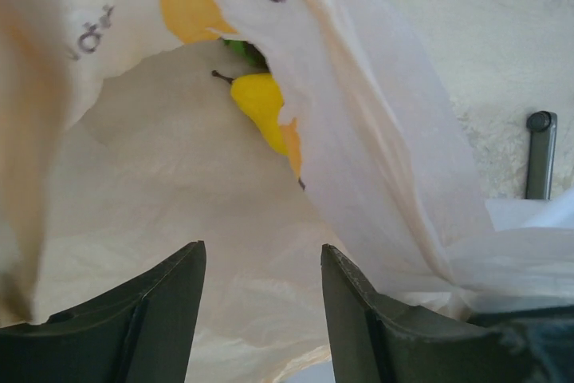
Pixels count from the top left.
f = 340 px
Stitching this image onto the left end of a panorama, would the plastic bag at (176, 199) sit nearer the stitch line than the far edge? No.
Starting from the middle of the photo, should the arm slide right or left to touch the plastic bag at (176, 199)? Left.
